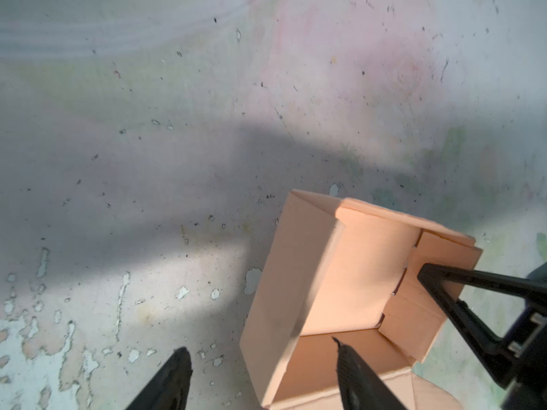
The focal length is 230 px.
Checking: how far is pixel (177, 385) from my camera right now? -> 7.3cm
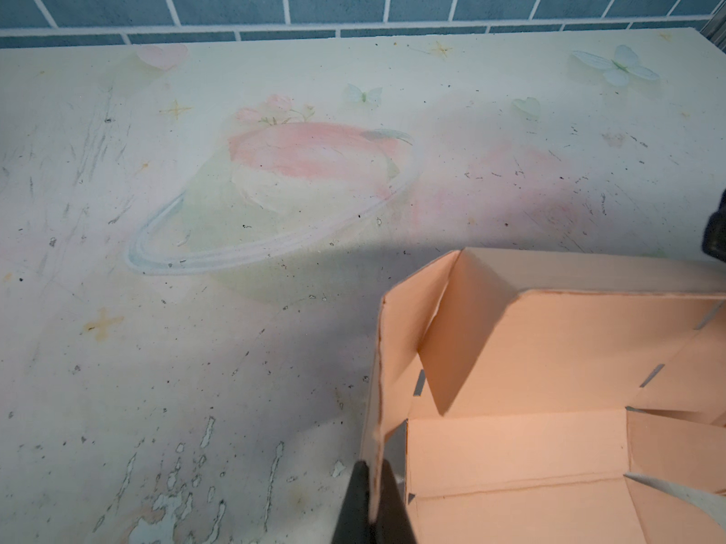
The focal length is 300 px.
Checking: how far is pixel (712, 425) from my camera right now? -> 17.1cm
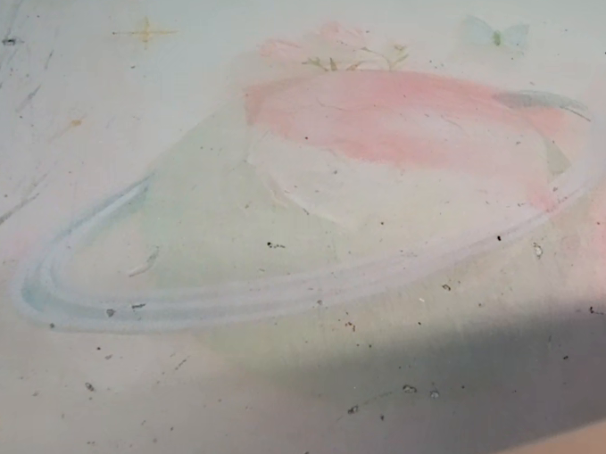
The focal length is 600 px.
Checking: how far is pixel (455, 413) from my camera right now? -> 20.1cm
